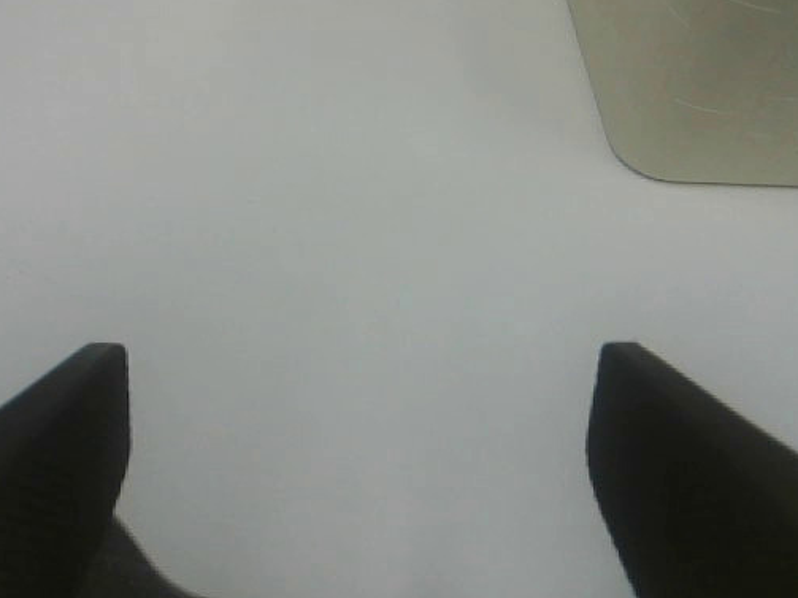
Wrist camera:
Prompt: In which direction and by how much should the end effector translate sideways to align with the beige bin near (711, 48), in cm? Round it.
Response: 17 cm to the right, approximately.

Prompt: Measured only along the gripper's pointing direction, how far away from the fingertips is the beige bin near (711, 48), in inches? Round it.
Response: 11 in forward.

